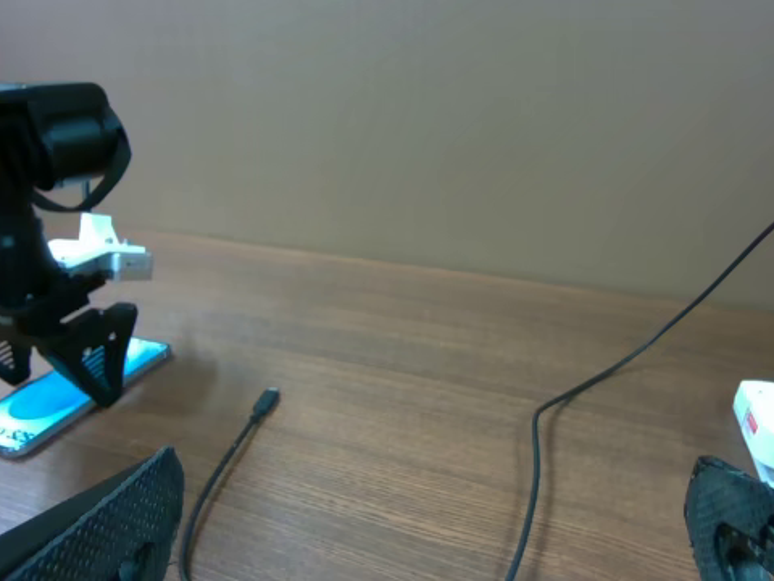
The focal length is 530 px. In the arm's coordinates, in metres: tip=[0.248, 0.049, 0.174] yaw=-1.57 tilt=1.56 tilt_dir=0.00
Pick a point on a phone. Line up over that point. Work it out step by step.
Phone: at (18, 422)
Spot straight below the gripper: below the picture
Error right in the picture ≈ -0.299 m
Error up in the picture ≈ 0.225 m
Picture right, in the arm's axes = (cos(yaw), sin(yaw)) = (cos(-1.57), sin(-1.57)) = (0.001, -1.000)
Picture up, in the arm's axes = (-sin(yaw), cos(yaw)) = (1.000, 0.001)
Move = error right × picture right + error up × picture up = -0.299 × (0.001, -1.000) + 0.225 × (1.000, 0.001) = (0.225, 0.299) m
Target = tip + move = (0.248, 0.049) + (0.225, 0.299) = (0.473, 0.348) m
Distance to move = √(0.225² + 0.299²) = 0.374 m
Already lined up (within 0.02 m)? 0.374 ≥ 0.02, so no
